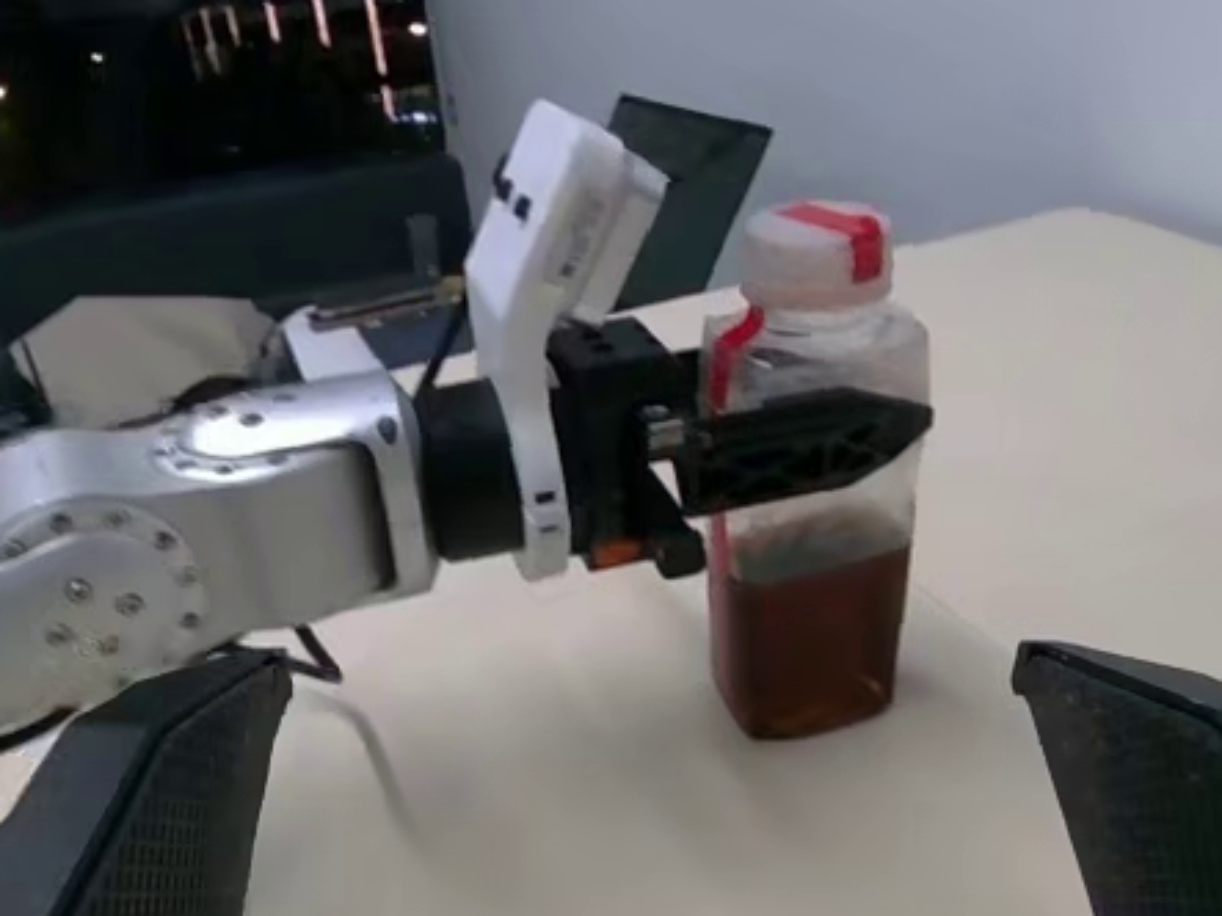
width across the cap at (815, 255) = 1.5 in
